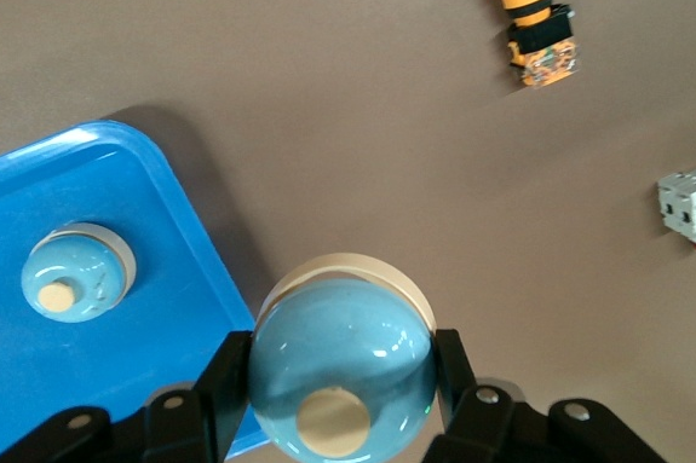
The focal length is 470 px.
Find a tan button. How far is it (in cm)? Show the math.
Location: (334, 418)
Endpoints: (299, 434), (366, 411)
Size in pixels = sqrt((366 - 299)^2 + (434 - 411)^2) = 71 px
Actual size: about 1.9 cm
Depth = focal length * actual size / size in pixels = 470 * 1.9 / 71 = 12.6 cm
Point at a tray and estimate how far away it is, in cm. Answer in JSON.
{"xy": [99, 172], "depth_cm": 30.6}
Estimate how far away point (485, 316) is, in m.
0.381
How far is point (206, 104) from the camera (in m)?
0.305
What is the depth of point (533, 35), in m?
0.290
